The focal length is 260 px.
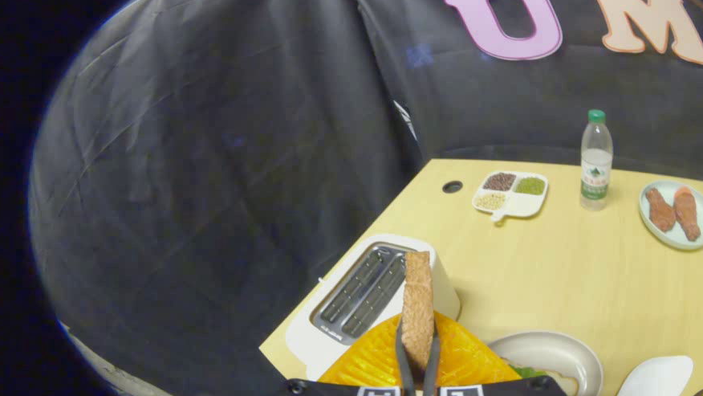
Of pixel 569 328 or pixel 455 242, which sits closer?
pixel 569 328

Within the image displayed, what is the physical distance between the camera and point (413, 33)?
614 mm

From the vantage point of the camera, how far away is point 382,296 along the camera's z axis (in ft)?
0.85

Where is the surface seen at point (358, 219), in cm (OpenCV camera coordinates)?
(2.1, 8.2, 87.2)

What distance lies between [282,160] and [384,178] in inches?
13.61

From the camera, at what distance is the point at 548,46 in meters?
0.39

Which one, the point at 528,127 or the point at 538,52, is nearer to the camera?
the point at 538,52

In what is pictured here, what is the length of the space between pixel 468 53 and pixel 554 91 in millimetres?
257

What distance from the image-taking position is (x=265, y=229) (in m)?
0.72

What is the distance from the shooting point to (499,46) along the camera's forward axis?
0.48 metres

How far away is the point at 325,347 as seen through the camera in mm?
214

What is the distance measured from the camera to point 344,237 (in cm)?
85.3

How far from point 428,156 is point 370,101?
292 mm

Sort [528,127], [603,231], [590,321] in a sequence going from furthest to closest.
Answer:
[528,127] > [603,231] > [590,321]

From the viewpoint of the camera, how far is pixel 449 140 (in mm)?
787

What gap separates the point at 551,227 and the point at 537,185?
137 mm

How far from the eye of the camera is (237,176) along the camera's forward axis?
0.66 m

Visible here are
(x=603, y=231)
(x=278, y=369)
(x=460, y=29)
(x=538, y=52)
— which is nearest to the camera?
(x=603, y=231)

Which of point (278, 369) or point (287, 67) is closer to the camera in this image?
point (278, 369)

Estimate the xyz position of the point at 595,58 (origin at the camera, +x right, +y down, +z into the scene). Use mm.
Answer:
(509, -400, 315)

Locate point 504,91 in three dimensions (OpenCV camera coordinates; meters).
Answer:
(0.382, -0.342, 0.562)

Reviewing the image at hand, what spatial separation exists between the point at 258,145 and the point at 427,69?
537mm

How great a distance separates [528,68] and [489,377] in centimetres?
71.8
